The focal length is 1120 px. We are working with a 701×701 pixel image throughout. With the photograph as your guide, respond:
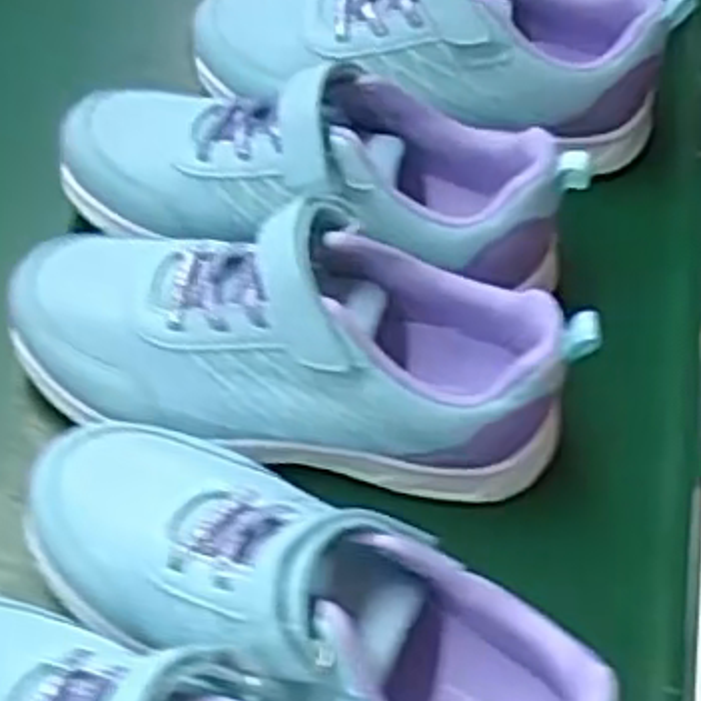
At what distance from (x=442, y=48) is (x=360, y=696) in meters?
0.331

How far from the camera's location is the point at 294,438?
0.463 meters

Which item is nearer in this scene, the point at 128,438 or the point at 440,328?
the point at 128,438

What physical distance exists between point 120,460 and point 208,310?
71 mm

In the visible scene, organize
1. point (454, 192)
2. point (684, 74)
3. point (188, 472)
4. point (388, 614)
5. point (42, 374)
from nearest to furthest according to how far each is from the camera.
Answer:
point (388, 614) → point (188, 472) → point (42, 374) → point (454, 192) → point (684, 74)

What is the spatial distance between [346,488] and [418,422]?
5.5 cm

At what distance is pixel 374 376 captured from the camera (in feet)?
1.436

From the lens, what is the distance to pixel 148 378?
462 millimetres

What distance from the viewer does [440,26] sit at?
55.8cm

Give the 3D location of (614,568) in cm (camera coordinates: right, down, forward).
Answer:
(11.2, 9.3, 48.2)

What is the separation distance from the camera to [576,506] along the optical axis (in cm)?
49.2

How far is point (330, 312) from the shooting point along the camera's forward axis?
0.429m

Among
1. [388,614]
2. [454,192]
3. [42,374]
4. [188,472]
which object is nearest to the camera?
[388,614]

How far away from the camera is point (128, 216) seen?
1.745 feet

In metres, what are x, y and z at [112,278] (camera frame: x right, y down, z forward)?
(-0.101, -0.030, 0.476)

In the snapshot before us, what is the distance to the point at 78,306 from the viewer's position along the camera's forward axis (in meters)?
0.468

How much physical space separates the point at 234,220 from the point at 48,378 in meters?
0.110

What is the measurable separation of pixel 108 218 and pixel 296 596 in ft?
0.823

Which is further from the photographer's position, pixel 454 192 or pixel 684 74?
pixel 684 74

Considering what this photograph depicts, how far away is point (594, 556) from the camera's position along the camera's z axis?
484 mm

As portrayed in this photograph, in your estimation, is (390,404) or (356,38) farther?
(356,38)

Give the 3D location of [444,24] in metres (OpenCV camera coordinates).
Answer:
(0.044, -0.155, 0.556)

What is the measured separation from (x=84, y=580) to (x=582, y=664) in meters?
0.182
